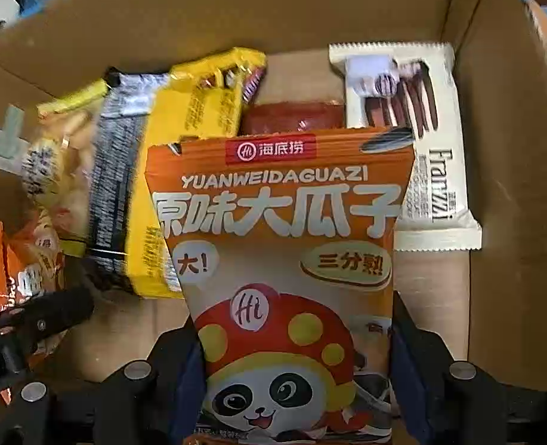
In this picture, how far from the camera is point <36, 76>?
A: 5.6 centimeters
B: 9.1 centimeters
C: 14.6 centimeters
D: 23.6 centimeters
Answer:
D: 23.6 centimeters
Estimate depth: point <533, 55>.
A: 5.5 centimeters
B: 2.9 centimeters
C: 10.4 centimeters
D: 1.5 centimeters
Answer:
C: 10.4 centimeters
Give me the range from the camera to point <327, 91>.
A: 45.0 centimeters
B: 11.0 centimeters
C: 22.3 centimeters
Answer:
C: 22.3 centimeters
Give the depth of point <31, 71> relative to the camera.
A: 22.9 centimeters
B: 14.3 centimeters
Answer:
A: 22.9 centimeters
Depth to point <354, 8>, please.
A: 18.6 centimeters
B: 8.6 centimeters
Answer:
A: 18.6 centimeters
